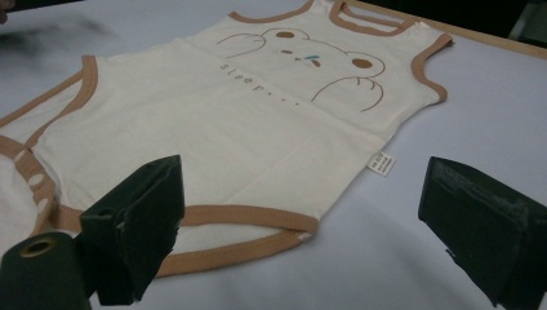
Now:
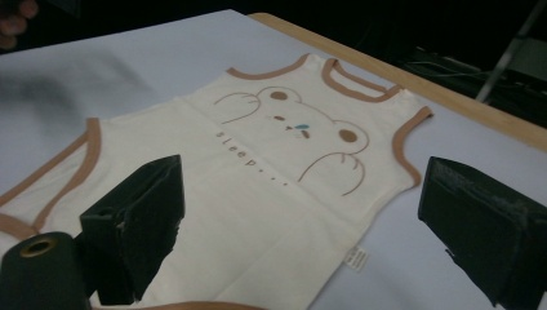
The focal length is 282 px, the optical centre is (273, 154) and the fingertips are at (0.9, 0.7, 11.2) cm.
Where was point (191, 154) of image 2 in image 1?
[194, 83]
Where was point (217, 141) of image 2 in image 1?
[221, 72]
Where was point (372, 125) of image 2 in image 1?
[387, 54]
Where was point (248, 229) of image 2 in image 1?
[258, 142]
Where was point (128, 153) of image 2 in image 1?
[126, 85]
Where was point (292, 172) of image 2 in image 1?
[303, 94]
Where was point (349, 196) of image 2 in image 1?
[368, 111]
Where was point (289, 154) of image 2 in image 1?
[300, 79]
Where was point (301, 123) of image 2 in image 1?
[310, 55]
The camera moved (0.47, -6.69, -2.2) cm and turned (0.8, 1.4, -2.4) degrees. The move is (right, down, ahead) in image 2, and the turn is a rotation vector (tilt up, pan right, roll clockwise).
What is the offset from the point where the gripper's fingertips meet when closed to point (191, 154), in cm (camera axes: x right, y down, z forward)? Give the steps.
Match in image 1: (194, 83)
Lens distortion: small
Corrected for the turn = (194, 83) rotated by (-0.8, -1.4, 2.4) degrees = (190, 83)
Shift in y = 83 - 154 = -71 px
Pixels from centre = 83 - 154 = -71 px
Depth = (focal length * move down - pixels from centre * move ahead) / shift = (282 * (-6.69) - (-71) * (-2.2)) / (-71) = (-1886.58 - 156.2) / (-71) = -2042.78 / (-71) = 28.8 cm
Right of the camera = (x - centre x) * depth / focal length = (191 - 273) * 28.8 / 282 = -8.4 cm
Down from the camera = (y - centre y) * depth / focal length = (154 - 154) * 28.8 / 282 = 0.0 cm
From the fingertips = (right, down, depth) - fingertips = (-8.4, 0.0, 28.8) - (0.9, 0.7, 11.2) = (-9.3, -0.7, 17.6) cm
Between the fingers? no
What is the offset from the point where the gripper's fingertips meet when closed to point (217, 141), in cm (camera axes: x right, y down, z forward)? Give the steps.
Match in image 1: (221, 72)
Lens distortion: small
Corrected for the turn = (221, 72) rotated by (-0.8, -1.4, 2.4) degrees = (217, 74)
Shift in y = 74 - 141 = -67 px
Pixels from centre = 74 - 154 = -80 px
Depth = (focal length * move down - pixels from centre * move ahead) / shift = (282 * (-6.69) - (-80) * (-2.2)) / (-67) = (-1886.58 - 176) / (-67) = -2062.58 / (-67) = 30.8 cm
Right of the camera = (x - centre x) * depth / focal length = (217 - 273) * 30.8 / 282 = -6.1 cm
Down from the camera = (y - centre y) * depth / focal length = (141 - 154) * 30.8 / 282 = -1.4 cm
From the fingertips = (right, down, depth) - fingertips = (-6.1, -1.4, 30.8) - (0.9, 0.7, 11.2) = (-7.0, -2.1, 19.6) cm
Between the fingers? no
